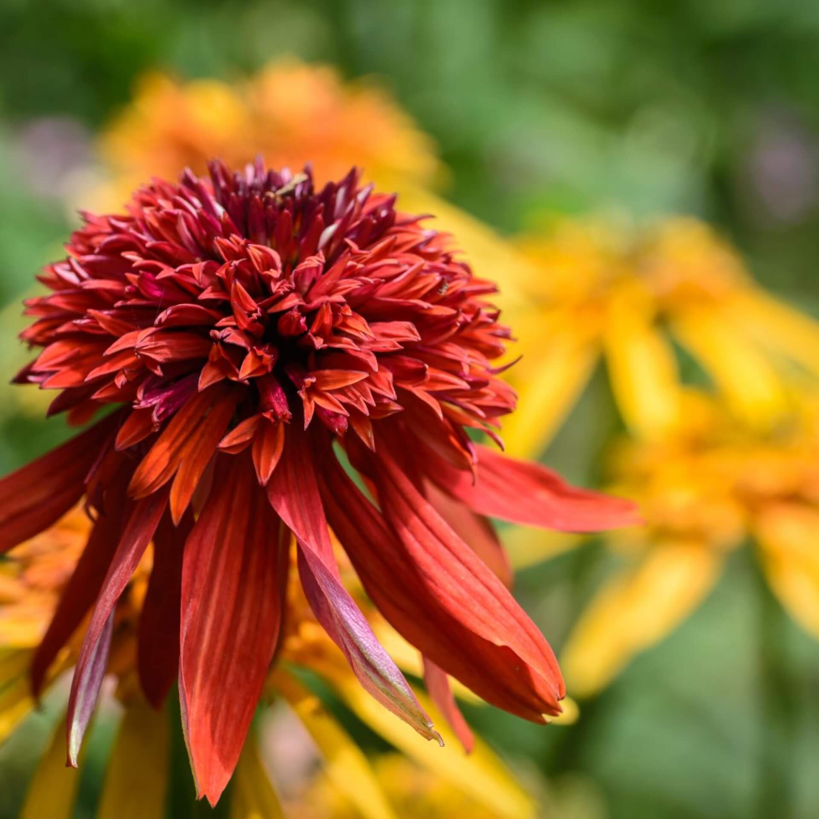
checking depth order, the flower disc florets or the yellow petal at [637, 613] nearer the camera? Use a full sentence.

Of the flower disc florets and the yellow petal at [637, 613], the shallower in depth is the flower disc florets.

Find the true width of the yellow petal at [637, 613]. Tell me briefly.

Measured across, the yellow petal at [637, 613] comes to 1.3 centimeters.

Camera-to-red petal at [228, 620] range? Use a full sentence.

Measured from the camera, the red petal at [228, 620] is 15.3 centimeters away.

